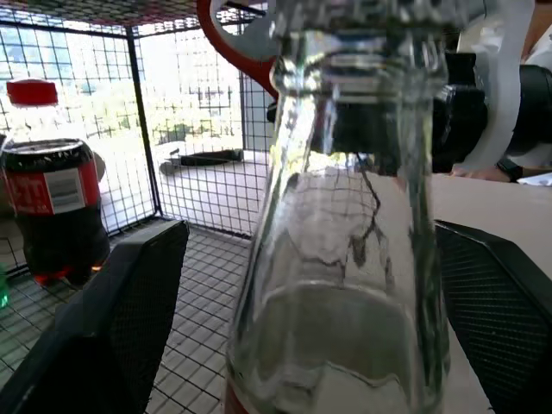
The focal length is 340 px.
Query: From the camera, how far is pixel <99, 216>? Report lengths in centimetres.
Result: 26.9
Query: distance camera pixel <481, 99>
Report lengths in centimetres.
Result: 14.5
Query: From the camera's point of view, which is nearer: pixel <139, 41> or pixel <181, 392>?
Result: pixel <181, 392>
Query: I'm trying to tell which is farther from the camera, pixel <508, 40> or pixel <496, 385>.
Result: pixel <508, 40>
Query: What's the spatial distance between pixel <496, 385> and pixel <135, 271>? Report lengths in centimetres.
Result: 7.3
